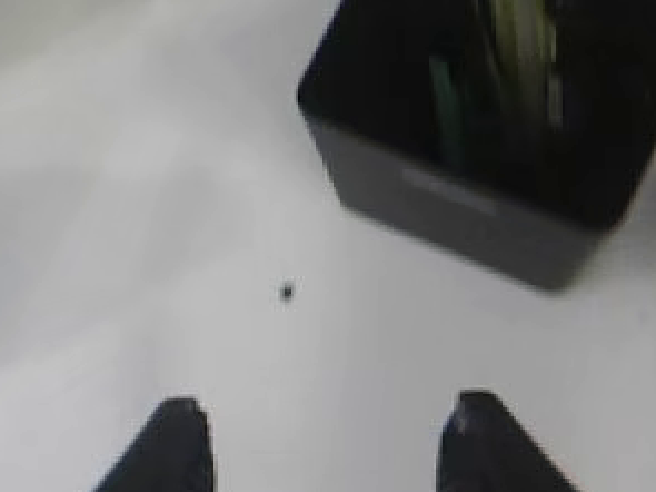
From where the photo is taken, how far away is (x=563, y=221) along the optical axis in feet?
0.728

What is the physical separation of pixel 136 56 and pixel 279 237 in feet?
0.254

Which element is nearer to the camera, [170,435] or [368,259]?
[170,435]

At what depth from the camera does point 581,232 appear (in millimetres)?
224

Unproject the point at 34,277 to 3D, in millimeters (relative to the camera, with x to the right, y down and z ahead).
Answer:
(-91, 10, 341)

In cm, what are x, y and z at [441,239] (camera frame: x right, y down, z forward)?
(3.2, -0.2, 30.5)

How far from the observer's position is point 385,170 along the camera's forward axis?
0.818ft

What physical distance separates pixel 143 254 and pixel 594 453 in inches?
5.74

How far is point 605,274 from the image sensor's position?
319mm

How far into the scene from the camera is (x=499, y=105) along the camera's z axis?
0.279 meters

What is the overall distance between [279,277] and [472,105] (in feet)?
0.279

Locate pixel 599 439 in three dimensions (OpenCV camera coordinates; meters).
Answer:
(0.076, 0.054, 0.311)

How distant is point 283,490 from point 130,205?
9.9 cm

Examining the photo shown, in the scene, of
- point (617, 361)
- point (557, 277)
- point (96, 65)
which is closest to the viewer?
point (557, 277)

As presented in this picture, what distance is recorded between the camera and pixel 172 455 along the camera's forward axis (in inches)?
3.98

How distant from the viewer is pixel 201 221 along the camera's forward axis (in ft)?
1.107

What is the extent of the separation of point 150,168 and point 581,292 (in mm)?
138

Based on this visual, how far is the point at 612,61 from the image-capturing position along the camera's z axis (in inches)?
10.04

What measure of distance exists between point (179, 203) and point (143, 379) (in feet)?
0.180

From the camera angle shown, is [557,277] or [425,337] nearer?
[557,277]

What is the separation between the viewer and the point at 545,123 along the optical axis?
0.282 metres

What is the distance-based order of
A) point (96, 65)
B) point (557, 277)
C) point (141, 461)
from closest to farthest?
1. point (141, 461)
2. point (557, 277)
3. point (96, 65)

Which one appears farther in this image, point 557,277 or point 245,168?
point 245,168
